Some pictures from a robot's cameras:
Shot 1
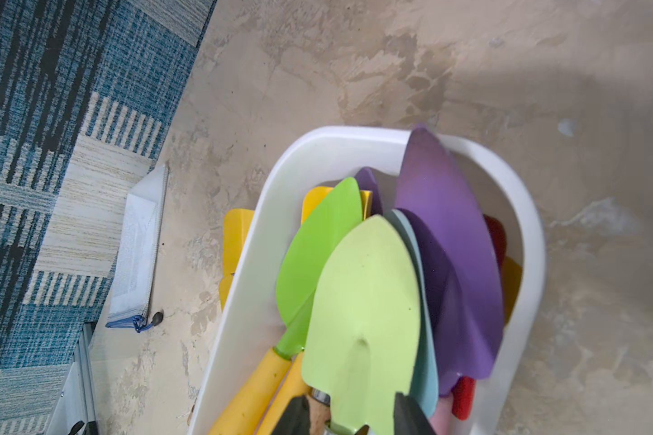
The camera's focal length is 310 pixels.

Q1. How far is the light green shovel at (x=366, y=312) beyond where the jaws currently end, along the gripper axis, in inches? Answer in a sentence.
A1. In the gripper's forward direction, the gap from the tips to the light green shovel at (x=366, y=312) measures 2.2 inches.

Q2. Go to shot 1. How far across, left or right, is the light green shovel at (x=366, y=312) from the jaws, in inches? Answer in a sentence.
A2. The side-to-side move that centers the gripper on the light green shovel at (x=366, y=312) is 0.3 inches right.

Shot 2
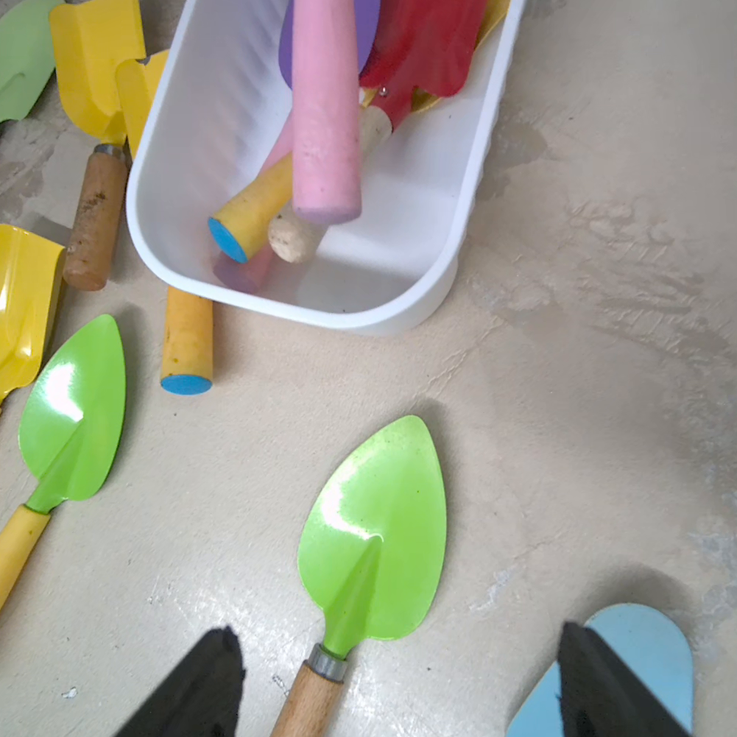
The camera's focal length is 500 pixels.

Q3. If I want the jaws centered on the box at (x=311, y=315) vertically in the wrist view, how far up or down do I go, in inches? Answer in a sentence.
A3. Measured in the wrist cam image, the box at (x=311, y=315)'s vertical distance from the end effector's aim line is 0.6 inches up.

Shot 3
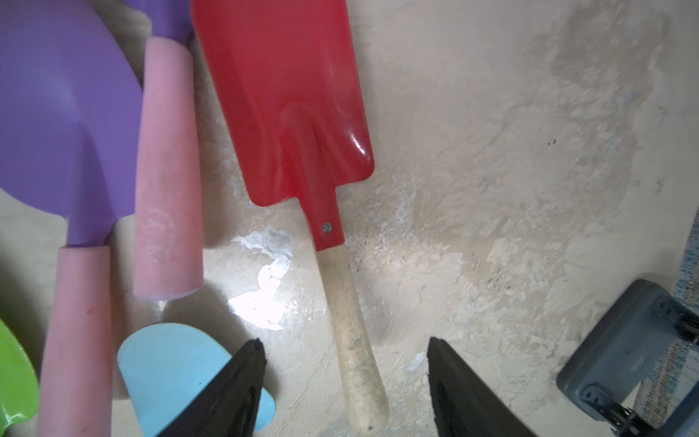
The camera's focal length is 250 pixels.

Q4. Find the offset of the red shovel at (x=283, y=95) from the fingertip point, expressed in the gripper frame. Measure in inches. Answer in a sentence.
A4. The gripper-frame move from the fingertips to the red shovel at (x=283, y=95) is 1.3 inches left, 3.3 inches up and 2.9 inches forward.

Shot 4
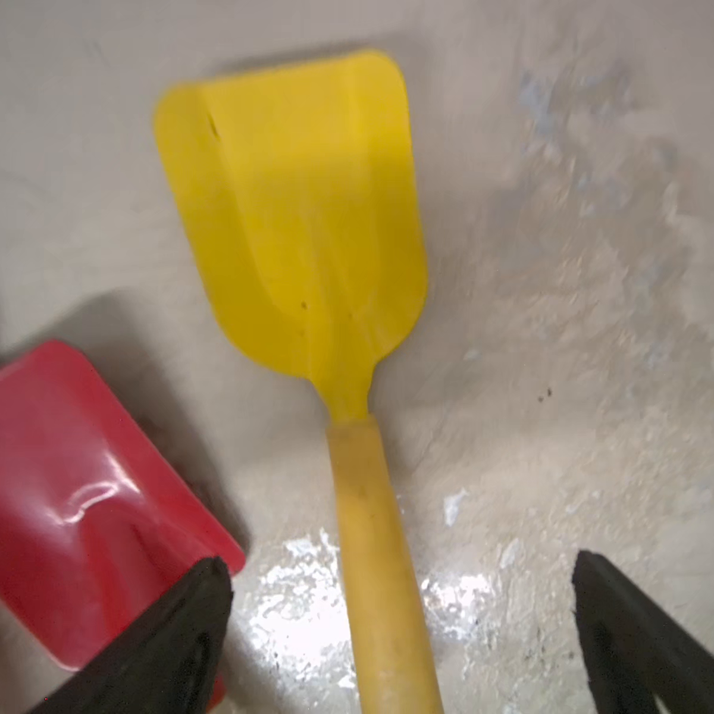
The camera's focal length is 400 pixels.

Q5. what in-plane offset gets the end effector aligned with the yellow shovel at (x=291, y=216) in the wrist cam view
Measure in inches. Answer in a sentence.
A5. In its own frame, the gripper should go toward the yellow shovel at (x=291, y=216) by 1.5 inches left and 2.6 inches up.

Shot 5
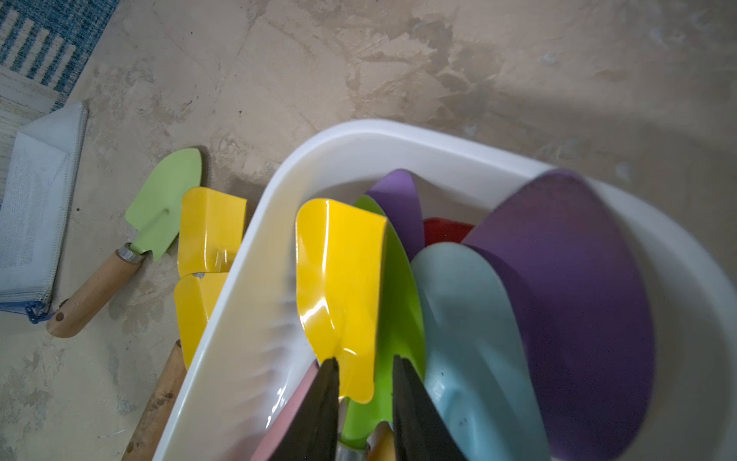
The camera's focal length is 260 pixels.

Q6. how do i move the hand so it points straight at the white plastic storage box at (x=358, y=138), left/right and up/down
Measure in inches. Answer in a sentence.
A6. Lining up the fingers on the white plastic storage box at (x=358, y=138) means moving them 0.1 inches left and 2.8 inches up.

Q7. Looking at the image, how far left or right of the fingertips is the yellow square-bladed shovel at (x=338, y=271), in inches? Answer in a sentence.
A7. For the fingers to line up with the yellow square-bladed shovel at (x=338, y=271), the hand should shift 0.4 inches left.

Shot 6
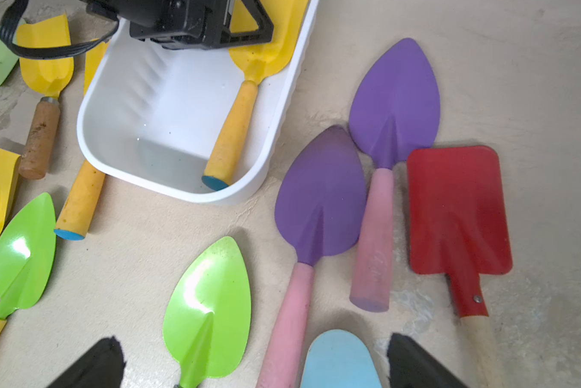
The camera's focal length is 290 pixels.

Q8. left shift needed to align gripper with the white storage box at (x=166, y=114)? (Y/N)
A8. Y.

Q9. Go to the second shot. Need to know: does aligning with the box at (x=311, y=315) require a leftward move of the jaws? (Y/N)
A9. Y.

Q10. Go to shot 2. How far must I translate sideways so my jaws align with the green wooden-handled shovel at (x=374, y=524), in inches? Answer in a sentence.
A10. The sideways correction needed to align the end effector with the green wooden-handled shovel at (x=374, y=524) is 0.5 inches left.

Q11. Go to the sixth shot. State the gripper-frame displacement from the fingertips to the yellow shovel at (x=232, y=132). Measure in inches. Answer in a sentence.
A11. The hand-frame displacement from the fingertips to the yellow shovel at (x=232, y=132) is 0.8 inches left, 0.6 inches up and 7.8 inches forward.

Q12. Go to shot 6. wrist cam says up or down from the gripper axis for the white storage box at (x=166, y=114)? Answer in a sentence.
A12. To line up on the white storage box at (x=166, y=114), the camera view shows the gripper should go up.

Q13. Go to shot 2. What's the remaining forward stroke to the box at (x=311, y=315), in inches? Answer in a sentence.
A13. The fingertips would draw even with the box at (x=311, y=315) after a forward move of 5.5 inches.

